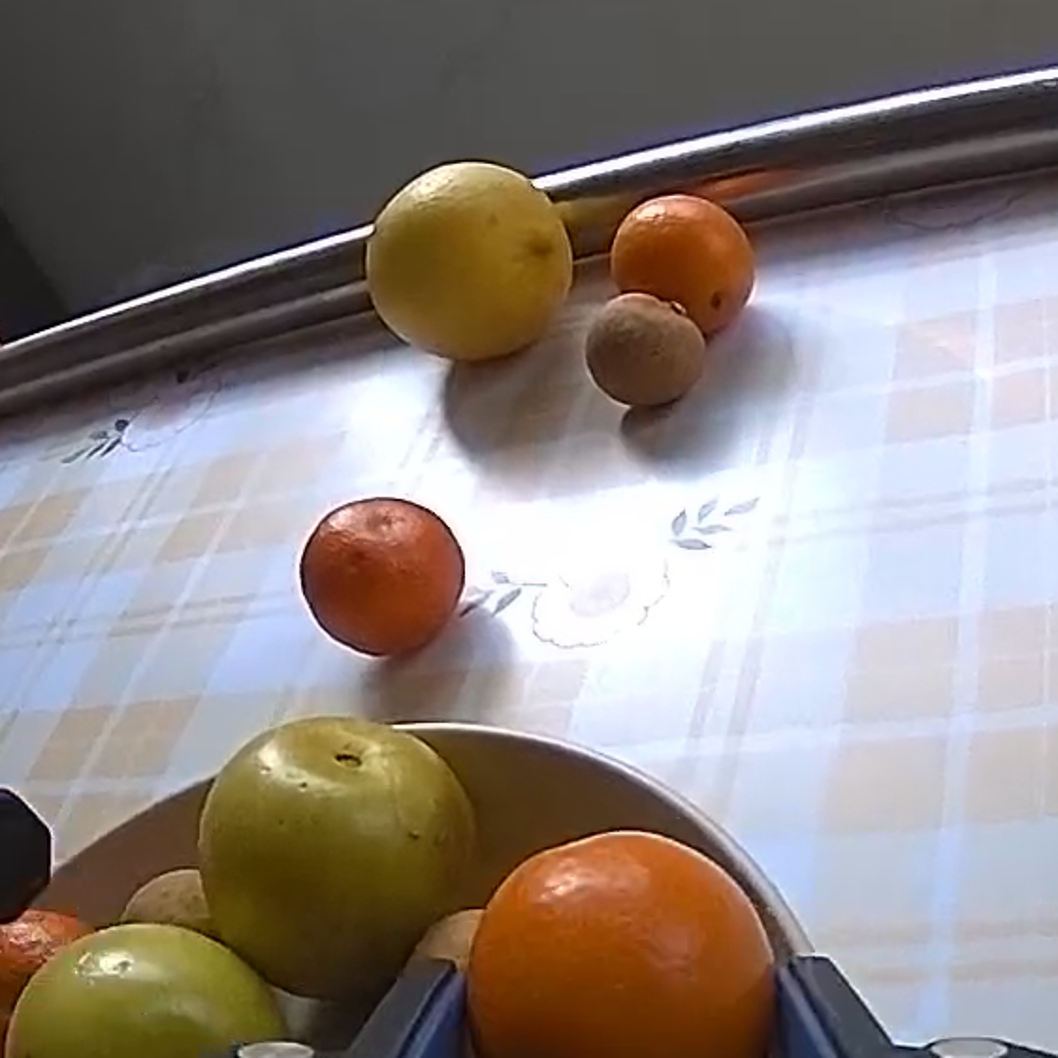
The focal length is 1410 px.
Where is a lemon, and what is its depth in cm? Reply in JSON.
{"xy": [467, 247], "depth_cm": 36.0}
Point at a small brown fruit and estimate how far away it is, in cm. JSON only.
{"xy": [644, 356], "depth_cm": 33.0}
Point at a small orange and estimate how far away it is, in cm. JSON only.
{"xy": [676, 247], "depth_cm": 34.1}
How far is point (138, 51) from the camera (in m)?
1.48
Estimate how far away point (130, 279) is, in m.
1.72
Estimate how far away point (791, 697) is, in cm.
25.7
